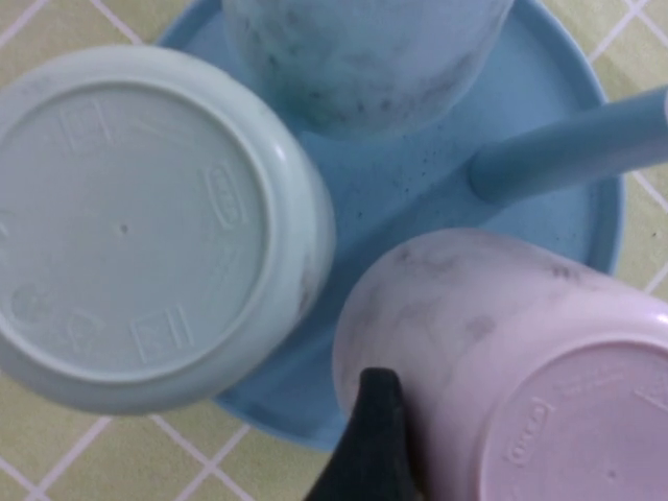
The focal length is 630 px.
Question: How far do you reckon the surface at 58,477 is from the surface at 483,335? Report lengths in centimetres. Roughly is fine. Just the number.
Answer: 20

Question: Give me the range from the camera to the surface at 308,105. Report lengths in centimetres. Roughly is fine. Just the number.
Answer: 17

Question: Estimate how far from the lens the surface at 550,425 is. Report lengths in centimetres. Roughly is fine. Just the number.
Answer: 9

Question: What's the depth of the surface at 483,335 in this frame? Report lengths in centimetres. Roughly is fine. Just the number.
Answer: 10

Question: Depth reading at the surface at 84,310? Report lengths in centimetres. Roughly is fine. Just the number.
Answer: 11

